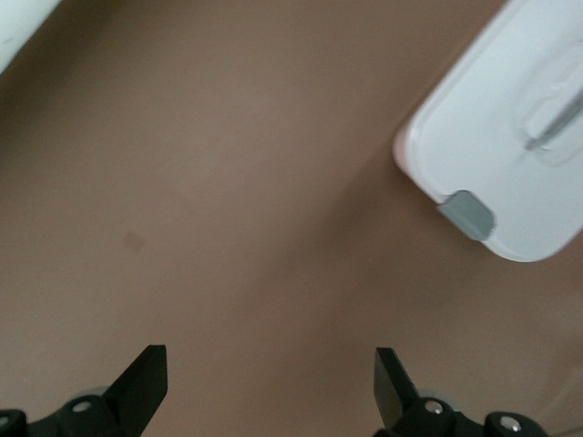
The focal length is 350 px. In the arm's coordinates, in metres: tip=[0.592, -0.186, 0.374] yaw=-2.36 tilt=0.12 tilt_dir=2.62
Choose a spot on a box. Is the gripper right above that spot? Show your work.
Box: pixel (509, 137)
Spot straight below the gripper: (279, 213)
Offset right in the picture ≈ 0.249 m
Offset up in the picture ≈ 0.103 m
Picture right, in the arm's axes = (cos(yaw), sin(yaw)) = (cos(-2.36), sin(-2.36)) = (-0.710, -0.704)
Picture up, in the arm's axes = (-sin(yaw), cos(yaw)) = (0.704, -0.710)
Move = offset right * picture right + offset up * picture up = 0.249 * (-0.710, -0.704) + 0.103 * (0.704, -0.710) = (-0.104, -0.248) m
Target = tip + move = (0.592, -0.186) + (-0.104, -0.248) = (0.488, -0.434) m
Distance to move = sqrt((-0.104)^2 + (-0.248)^2) = 0.269 m
Lined up (within 0.02 m)? 0.269 >= 0.02, so no
